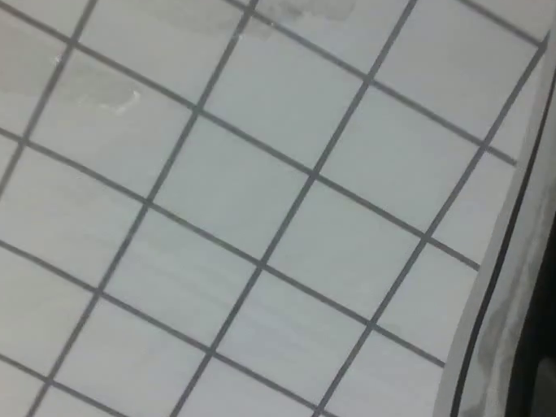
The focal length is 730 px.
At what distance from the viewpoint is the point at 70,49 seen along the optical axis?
0.872 feet

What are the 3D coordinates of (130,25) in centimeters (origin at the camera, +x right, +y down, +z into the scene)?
(-5.2, -6.4, 26.4)

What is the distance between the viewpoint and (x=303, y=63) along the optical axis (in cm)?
26.2

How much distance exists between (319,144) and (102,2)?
3.57 inches

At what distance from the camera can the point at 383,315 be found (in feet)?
0.900

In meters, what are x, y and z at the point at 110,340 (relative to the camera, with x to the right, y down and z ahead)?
(-0.064, 0.051, 0.283)

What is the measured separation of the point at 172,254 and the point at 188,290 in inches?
0.60

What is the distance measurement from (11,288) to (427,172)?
0.529 ft

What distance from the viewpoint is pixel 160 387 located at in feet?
0.935

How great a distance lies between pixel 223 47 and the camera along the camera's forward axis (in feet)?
0.862

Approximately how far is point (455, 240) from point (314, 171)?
5.8 centimetres

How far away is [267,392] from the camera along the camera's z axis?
0.927 ft

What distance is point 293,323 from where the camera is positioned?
277 millimetres

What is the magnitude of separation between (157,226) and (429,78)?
0.113 meters

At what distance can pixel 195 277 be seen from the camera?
0.277 m

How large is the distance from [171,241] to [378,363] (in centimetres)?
9.1

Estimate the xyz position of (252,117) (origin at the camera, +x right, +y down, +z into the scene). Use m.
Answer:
(-0.009, -0.033, 0.266)

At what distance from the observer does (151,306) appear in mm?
280
